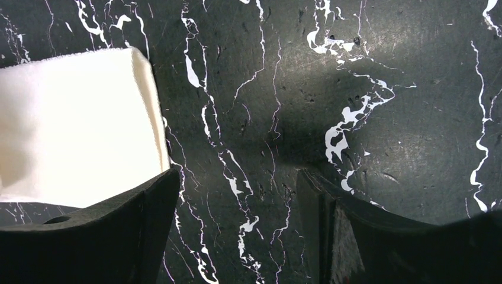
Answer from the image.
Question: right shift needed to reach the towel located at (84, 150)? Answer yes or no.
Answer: no

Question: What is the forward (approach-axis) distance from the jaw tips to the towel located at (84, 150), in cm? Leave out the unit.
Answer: 8.1

